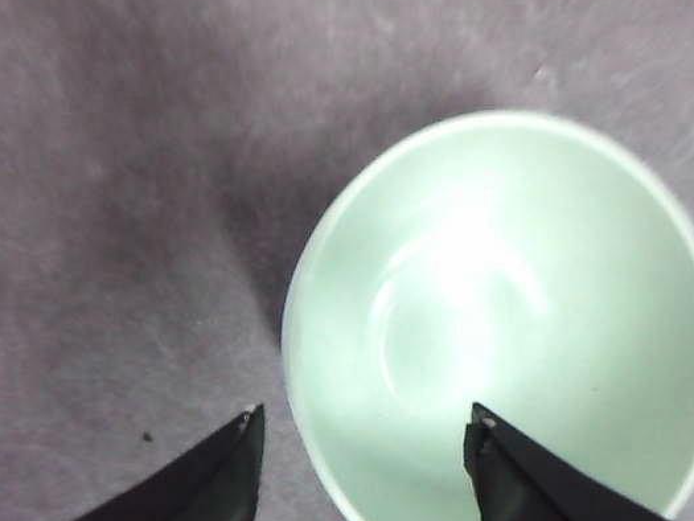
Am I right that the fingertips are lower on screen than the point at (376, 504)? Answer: No.
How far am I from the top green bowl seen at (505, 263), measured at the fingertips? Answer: Close to 0.140 m.
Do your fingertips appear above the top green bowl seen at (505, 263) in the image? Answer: No.
